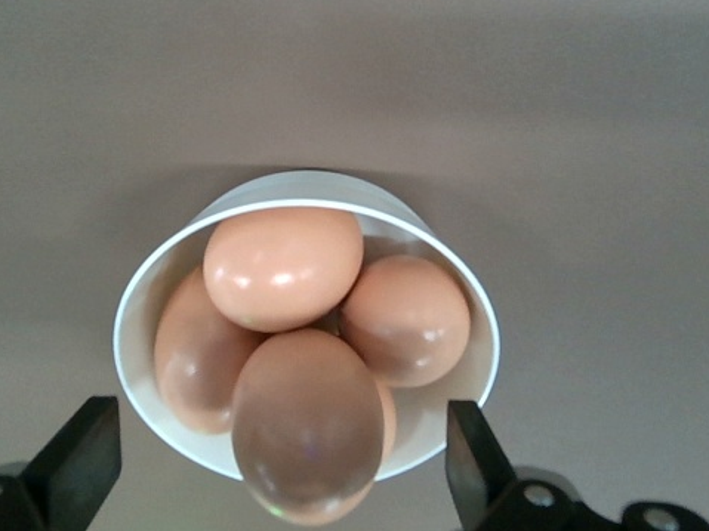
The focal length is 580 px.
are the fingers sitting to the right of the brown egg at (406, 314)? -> Nope.
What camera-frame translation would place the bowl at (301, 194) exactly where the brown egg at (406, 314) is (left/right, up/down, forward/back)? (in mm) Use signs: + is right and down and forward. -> [32, 36, 5]
